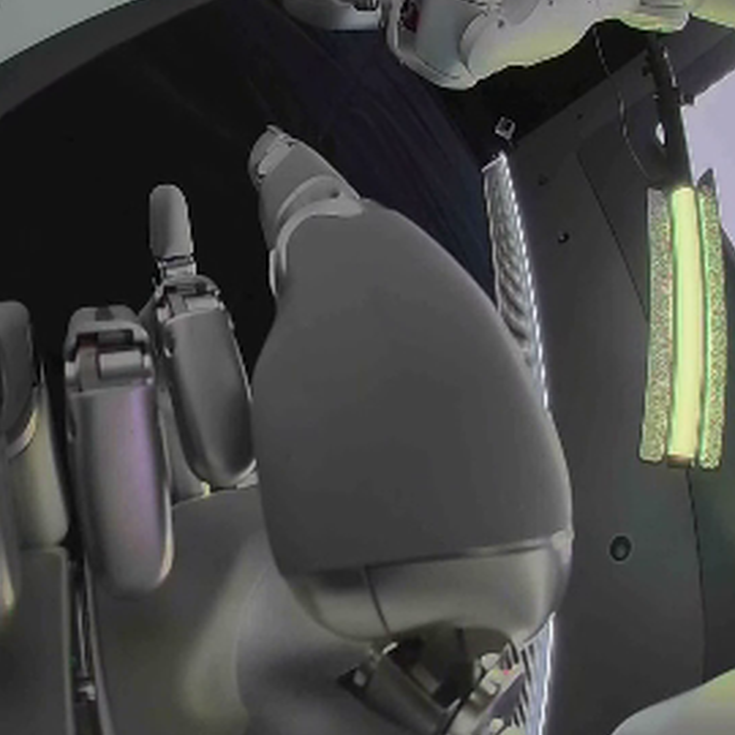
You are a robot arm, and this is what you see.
pixel <562, 317> depth (from camera): 1.86 m
viewer distance to pixel <567, 308>: 1.85 m
range to pixel <567, 208>: 2.07 m
deeper of pixel <99, 12> and pixel <556, 175>: Pixel <556, 175>
farther one between pixel <53, 9> and pixel <556, 259>: Pixel <556, 259>
direct distance pixel <556, 259>–pixel <562, 317>: 0.32 m
